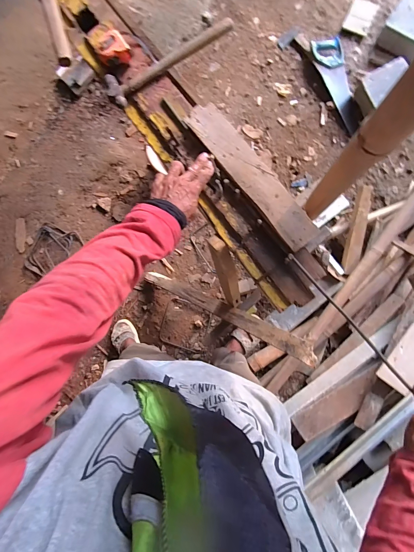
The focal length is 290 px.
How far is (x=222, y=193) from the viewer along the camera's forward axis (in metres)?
0.551

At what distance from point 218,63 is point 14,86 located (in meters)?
1.121

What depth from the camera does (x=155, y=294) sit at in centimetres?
144.1

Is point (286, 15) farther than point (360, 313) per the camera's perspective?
Yes

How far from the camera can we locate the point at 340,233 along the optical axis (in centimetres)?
130.2

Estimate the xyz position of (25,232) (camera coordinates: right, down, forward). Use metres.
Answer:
(-0.988, -0.237, 1.565)

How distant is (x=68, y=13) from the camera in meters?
0.631

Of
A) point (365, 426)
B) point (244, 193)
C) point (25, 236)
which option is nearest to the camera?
point (244, 193)

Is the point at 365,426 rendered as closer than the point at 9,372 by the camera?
No

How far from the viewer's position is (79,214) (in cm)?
148.8

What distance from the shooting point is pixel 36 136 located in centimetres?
157.5

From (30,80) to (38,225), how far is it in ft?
2.607

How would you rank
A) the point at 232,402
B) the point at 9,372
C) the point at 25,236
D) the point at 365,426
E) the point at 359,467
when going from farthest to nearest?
the point at 25,236 → the point at 359,467 → the point at 365,426 → the point at 232,402 → the point at 9,372

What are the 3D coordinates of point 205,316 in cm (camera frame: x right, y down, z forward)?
(-0.6, 19.7, 140.2)

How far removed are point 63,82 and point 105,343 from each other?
4.537 feet

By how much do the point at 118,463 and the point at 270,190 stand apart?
1.526ft

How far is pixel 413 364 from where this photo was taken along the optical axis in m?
1.000

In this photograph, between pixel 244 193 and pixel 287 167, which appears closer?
pixel 244 193

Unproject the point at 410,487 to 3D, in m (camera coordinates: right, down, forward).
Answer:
(0.287, 0.298, 0.407)

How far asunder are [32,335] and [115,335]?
1226 mm

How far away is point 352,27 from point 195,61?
788mm

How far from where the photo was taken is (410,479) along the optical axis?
411mm

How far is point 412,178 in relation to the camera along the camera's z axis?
1.317 m
